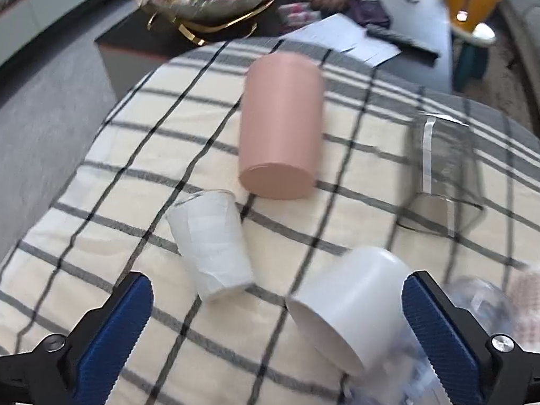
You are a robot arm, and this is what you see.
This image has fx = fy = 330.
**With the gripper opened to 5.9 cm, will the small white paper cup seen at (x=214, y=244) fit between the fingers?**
yep

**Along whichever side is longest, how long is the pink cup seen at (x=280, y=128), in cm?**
Estimated 12.1 cm.

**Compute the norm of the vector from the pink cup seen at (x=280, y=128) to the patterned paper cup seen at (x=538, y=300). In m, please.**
About 0.236 m.

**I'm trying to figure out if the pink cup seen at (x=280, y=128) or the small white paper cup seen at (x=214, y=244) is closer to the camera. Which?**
The small white paper cup is the nearer one.

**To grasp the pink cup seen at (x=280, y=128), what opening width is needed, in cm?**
6.4 cm or so.

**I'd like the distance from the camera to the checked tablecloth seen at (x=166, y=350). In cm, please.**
19.6 cm or so.

